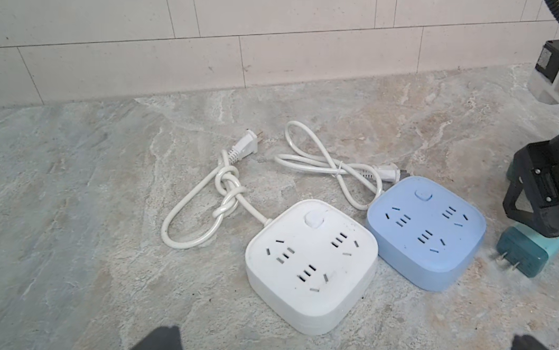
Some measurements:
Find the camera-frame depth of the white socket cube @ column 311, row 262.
Close to 30.5 cm.
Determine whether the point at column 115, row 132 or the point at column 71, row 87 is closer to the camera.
It's the point at column 115, row 132.
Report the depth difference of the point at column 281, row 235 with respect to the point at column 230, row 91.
Something like -26.8 cm.
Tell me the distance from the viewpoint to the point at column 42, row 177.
46.7 cm, roughly.
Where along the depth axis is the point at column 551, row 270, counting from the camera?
Estimated at 30.5 cm.
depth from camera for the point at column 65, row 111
About 57.7 cm.
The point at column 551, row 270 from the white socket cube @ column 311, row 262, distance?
Somewhere around 23.2 cm.
